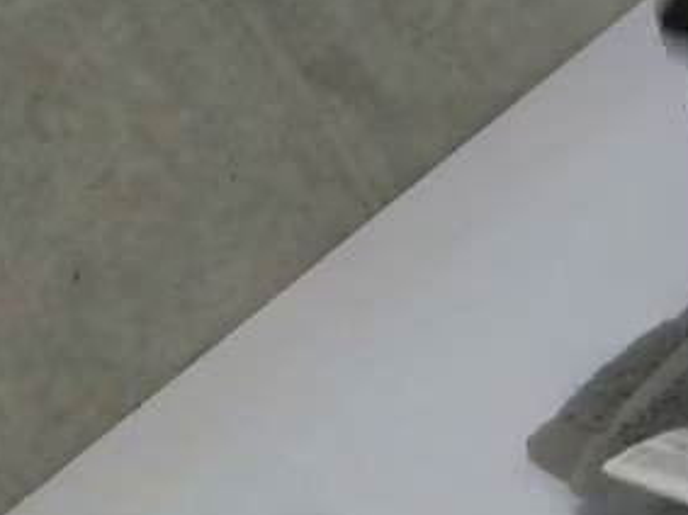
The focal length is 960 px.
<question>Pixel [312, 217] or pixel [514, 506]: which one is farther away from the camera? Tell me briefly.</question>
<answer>Pixel [312, 217] is farther.</answer>
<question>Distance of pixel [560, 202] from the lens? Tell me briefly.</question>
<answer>Its depth is about 55.3 centimetres.</answer>
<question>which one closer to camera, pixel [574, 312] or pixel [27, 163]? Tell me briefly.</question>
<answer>Pixel [574, 312] is closer to the camera.</answer>
